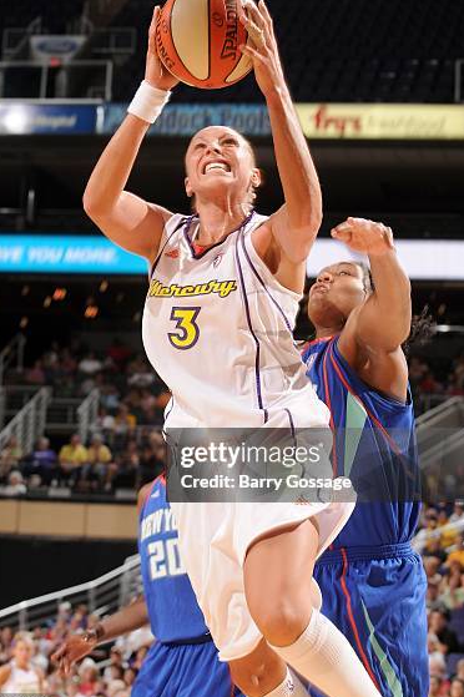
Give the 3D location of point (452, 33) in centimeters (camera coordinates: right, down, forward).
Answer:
(365, -524, 1833)

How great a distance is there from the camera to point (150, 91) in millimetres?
3325

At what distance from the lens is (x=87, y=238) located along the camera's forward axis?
15.8 meters

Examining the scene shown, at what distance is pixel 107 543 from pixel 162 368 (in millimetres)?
9801

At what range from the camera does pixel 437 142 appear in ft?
50.0

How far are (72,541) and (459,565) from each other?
5418 millimetres

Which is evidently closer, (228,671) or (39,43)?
(228,671)

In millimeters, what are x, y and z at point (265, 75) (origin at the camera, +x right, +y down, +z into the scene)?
(90, -747, 3017)

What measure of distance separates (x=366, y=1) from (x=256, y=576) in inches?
725

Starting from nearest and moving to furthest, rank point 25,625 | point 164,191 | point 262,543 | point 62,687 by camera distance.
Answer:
point 262,543 < point 62,687 < point 25,625 < point 164,191

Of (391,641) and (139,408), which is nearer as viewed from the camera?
(391,641)

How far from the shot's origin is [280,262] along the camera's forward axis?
3186mm

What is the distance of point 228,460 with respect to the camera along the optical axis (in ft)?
10.3

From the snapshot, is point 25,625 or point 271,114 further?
point 25,625

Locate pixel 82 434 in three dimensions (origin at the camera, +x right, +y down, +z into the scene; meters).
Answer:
(-1.96, 1.13, 14.53)

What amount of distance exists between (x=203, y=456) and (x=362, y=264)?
1.37 metres

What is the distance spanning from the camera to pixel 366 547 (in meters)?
3.68

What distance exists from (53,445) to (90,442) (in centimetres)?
83

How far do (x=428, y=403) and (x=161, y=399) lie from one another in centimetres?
391

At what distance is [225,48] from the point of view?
3.28 meters

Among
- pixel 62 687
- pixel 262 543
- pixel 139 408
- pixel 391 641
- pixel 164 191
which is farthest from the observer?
pixel 164 191

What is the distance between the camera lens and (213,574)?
3.12m

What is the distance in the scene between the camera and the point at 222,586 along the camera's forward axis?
10.2 feet
